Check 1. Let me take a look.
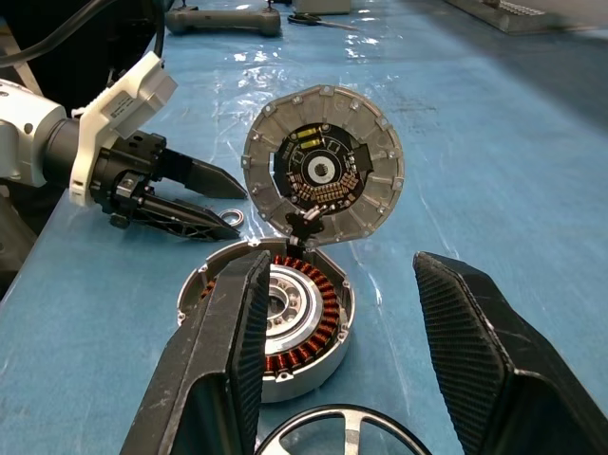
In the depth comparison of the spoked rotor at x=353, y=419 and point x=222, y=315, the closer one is point x=222, y=315.
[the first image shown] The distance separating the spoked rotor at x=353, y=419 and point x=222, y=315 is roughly 11.9 centimeters.
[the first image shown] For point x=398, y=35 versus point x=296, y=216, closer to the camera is point x=296, y=216.
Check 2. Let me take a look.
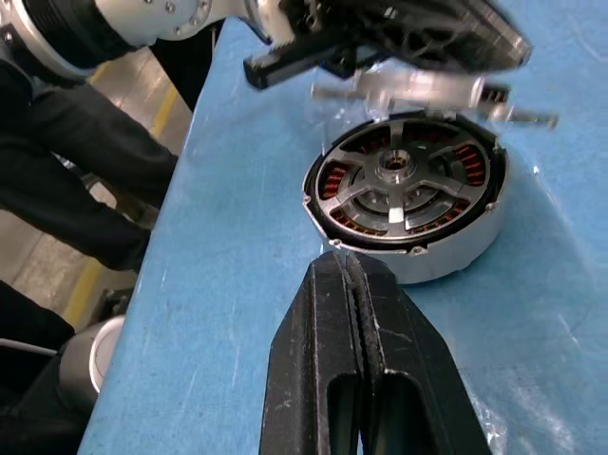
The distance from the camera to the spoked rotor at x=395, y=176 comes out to 16.7 centimeters.
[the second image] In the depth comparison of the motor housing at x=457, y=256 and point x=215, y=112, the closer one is the motor housing at x=457, y=256.
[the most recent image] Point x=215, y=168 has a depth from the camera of 28.0 centimeters.
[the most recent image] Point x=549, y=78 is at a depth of 22.7 centimeters.
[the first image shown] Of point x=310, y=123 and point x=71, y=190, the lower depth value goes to point x=310, y=123.
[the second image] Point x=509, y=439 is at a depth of 12.2 centimeters.
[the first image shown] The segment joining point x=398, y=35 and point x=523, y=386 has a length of 76.0 centimeters.
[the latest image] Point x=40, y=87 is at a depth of 24.5 centimeters.
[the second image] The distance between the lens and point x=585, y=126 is 19.5 centimeters.
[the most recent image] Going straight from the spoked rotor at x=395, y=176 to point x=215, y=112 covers 22.5 centimeters.
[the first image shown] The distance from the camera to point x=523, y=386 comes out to 6.0 centimeters.
